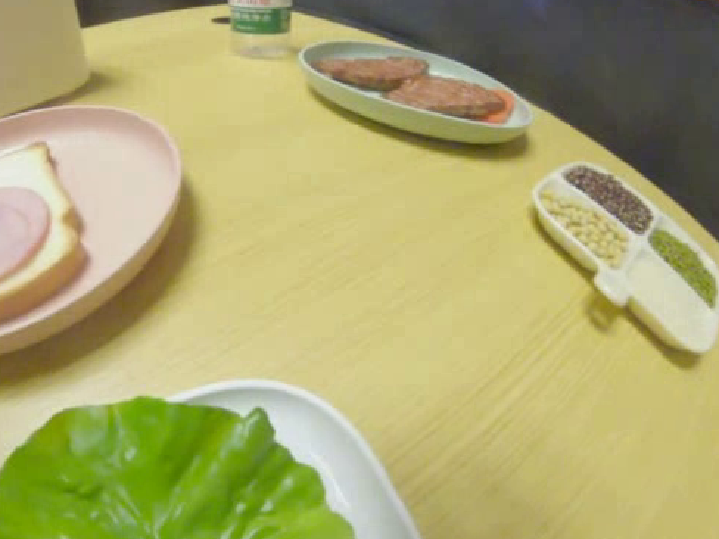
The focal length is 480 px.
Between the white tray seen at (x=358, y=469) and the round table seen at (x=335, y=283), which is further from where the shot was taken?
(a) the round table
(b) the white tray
(a) the round table

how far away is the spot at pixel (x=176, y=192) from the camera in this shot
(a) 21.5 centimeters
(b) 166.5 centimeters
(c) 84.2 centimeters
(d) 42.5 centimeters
(a) 21.5 centimeters

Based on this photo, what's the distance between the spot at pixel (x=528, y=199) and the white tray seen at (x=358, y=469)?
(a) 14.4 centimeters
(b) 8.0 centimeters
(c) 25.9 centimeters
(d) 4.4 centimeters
(c) 25.9 centimeters

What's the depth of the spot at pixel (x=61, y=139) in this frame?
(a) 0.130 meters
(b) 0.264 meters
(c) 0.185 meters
(b) 0.264 meters

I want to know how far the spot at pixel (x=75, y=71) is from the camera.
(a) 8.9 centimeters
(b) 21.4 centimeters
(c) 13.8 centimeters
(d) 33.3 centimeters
(d) 33.3 centimeters

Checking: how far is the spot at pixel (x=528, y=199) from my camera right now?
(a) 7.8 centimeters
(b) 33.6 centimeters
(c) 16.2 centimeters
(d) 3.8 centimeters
(b) 33.6 centimeters

